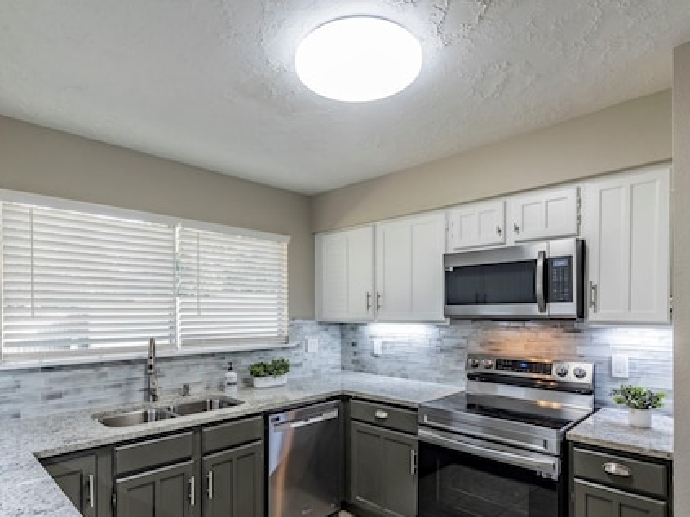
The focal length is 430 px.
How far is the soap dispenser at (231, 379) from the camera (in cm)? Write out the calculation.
Edge pixels: (230, 361), (230, 393)
Physical span: about 23.0 cm
Span in pixels = 393 - 361 = 32 px
Distance from the camera = focal length * physical span / span in pixels = 430 * 23.0 / 32 = 309.1 cm
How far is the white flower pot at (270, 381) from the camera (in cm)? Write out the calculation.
Edge pixels: (252, 383), (287, 379)
Physical span: about 27.1 cm
Span in pixels = sqrt((287 - 252)^2 + (383 - 379)^2) = 35 px
Distance from the camera = focal length * physical span / span in pixels = 430 * 27.1 / 35 = 332.9 cm
